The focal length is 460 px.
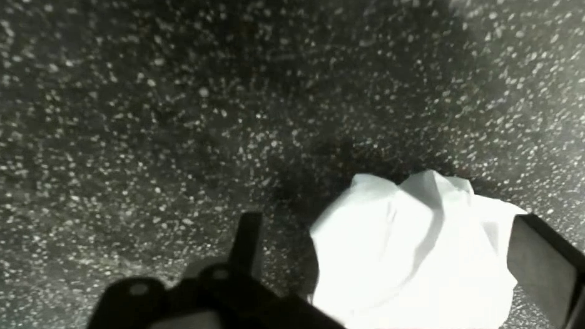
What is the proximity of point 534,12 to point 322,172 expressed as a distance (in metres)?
0.094

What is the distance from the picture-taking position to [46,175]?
172 mm

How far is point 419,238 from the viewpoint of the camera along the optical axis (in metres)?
0.174

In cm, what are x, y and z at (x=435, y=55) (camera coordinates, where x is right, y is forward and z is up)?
(4.9, 15.6, 3.7)

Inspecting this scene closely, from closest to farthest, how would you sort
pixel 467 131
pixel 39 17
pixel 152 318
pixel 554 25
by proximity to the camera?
pixel 152 318 < pixel 39 17 < pixel 554 25 < pixel 467 131

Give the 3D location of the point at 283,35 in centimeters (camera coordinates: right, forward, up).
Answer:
(-0.3, 14.5, 4.1)

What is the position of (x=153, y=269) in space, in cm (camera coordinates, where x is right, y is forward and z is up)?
(-6.6, 21.9, -5.0)

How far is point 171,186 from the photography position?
0.603ft

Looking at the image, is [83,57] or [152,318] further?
[83,57]

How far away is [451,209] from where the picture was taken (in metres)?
0.171

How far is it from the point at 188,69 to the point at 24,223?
101mm

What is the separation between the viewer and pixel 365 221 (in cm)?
16.9

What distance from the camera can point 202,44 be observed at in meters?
0.144

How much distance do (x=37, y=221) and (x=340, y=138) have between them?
12.7cm

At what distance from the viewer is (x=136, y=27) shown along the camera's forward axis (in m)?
0.138

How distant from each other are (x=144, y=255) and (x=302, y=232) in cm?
7.3

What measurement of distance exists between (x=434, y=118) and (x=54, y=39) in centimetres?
13.2

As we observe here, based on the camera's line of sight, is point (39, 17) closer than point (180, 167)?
Yes

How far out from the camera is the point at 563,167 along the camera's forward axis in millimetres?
204

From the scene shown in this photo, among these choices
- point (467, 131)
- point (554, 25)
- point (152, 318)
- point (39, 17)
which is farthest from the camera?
point (467, 131)

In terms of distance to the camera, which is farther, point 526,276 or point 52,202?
point 52,202

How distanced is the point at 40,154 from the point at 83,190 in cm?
2.2

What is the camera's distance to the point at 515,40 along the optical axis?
0.156 metres
